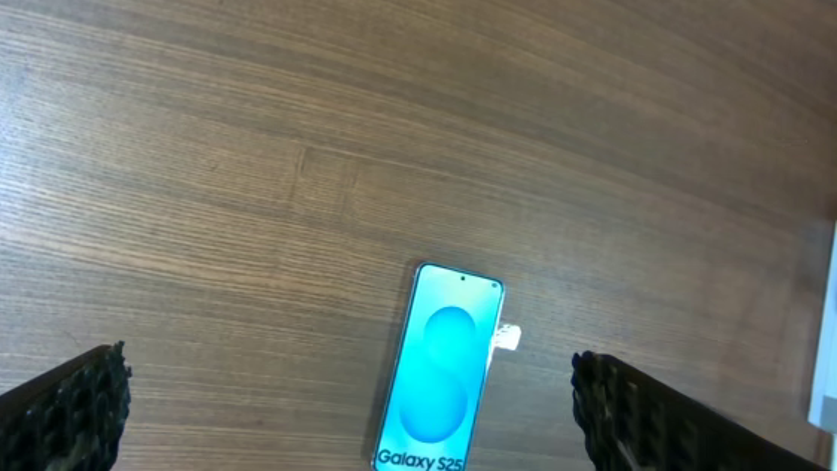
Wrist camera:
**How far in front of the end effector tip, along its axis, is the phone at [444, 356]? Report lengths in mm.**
185 millimeters

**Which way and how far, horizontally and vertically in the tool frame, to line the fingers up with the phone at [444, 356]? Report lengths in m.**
right: 0.059 meters; down: 0.171 meters

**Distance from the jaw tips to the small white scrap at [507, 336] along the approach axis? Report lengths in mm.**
211 millimeters

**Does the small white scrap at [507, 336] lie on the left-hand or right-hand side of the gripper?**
right

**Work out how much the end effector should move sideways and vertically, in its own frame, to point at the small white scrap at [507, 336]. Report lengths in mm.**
right: 110 millimeters; down: 176 millimeters

